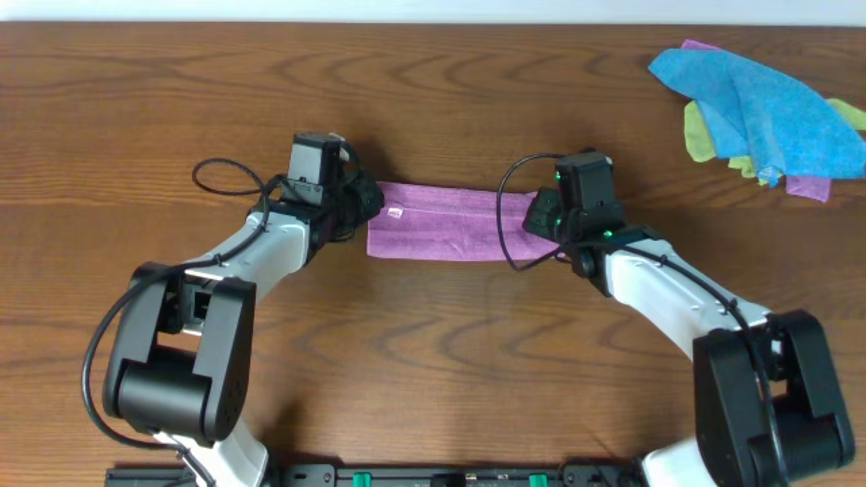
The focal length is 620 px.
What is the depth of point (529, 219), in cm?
81.6
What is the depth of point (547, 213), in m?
0.816
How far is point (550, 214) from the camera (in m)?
0.815
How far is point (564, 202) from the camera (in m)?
0.722
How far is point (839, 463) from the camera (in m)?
0.451
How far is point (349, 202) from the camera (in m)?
0.810
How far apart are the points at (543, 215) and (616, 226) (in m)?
0.133
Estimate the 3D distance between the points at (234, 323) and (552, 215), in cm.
46.6
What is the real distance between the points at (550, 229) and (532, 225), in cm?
2.4
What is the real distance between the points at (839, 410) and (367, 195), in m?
0.572
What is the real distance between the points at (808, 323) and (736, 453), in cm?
11.0
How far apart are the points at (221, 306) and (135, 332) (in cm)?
6.8
